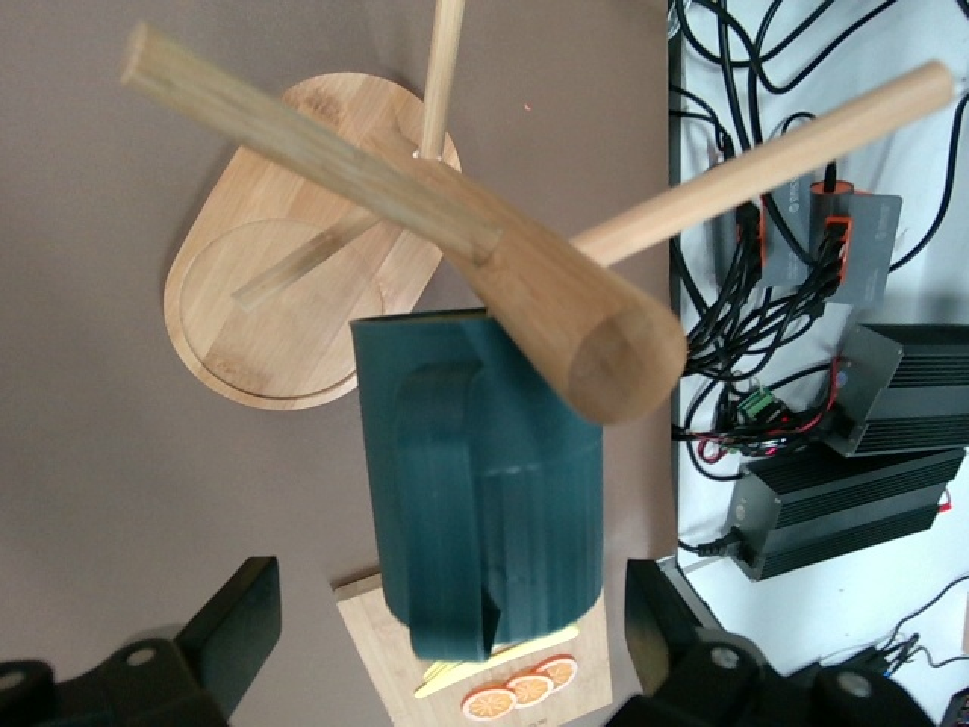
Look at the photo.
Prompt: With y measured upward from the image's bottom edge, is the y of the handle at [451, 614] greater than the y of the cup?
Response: no

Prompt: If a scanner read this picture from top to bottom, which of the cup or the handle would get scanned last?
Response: the handle

